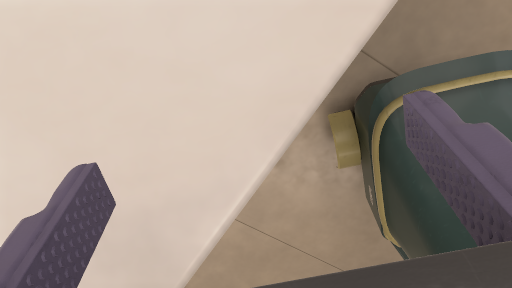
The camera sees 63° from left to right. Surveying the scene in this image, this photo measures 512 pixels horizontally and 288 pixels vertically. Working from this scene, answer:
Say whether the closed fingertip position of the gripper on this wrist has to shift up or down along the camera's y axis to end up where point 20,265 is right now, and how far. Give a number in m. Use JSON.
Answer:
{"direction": "down", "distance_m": 0.028}

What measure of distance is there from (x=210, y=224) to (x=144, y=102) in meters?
0.10

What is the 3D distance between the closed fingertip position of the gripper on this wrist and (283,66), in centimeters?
11.3

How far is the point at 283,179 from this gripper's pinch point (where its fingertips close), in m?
1.04

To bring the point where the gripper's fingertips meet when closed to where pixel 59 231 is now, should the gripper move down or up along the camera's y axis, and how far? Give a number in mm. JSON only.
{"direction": "down", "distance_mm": 22}

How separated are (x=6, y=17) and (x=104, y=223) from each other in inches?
6.22

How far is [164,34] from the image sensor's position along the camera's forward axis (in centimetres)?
24.2

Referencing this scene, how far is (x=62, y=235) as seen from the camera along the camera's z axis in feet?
0.40

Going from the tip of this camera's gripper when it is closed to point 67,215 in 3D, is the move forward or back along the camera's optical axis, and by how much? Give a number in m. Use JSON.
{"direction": "back", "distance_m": 0.026}

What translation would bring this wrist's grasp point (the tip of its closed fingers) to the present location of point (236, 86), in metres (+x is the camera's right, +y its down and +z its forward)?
(-0.010, -0.039, 0.105)

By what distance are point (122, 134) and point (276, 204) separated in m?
0.98

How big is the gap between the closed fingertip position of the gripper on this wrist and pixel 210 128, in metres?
0.12

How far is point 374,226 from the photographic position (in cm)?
127.0

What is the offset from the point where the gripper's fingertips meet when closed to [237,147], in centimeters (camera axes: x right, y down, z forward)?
(-1.0, -0.1, 12.6)

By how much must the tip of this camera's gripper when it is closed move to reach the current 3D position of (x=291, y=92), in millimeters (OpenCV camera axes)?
(24, -35, 108)

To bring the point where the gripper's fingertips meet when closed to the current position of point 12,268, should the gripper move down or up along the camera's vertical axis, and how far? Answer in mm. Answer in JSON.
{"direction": "down", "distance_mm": 28}

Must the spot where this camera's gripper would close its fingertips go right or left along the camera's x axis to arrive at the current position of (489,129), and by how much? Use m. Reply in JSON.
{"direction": "right", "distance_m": 0.064}

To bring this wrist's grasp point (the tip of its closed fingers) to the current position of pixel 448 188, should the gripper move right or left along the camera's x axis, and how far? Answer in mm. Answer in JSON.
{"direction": "right", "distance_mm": 55}

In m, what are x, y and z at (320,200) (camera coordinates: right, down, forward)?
(0.188, 0.165, 1.221)

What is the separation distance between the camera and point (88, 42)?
0.799 feet
